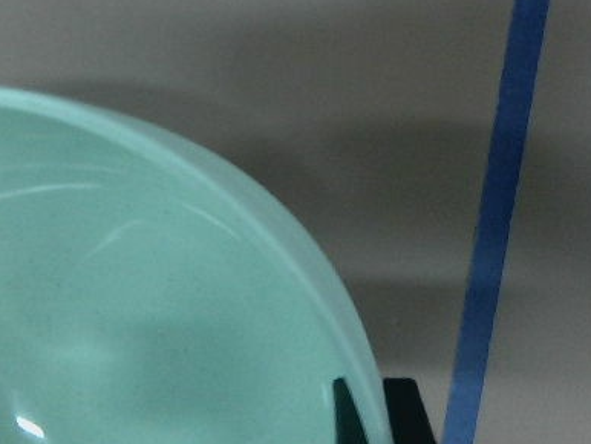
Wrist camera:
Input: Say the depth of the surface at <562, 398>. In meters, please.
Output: Approximately 0.211 meters.
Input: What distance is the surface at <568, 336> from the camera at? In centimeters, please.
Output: Maybe 20.7 centimeters.
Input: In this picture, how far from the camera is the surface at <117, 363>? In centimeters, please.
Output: I'd say 18.9 centimeters.
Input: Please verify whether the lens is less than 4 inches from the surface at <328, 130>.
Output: No
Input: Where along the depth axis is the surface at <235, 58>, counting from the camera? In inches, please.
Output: It's roughly 7.8 inches from the lens.
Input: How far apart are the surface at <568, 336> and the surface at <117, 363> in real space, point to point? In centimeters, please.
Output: About 12.7 centimeters, straight-line.
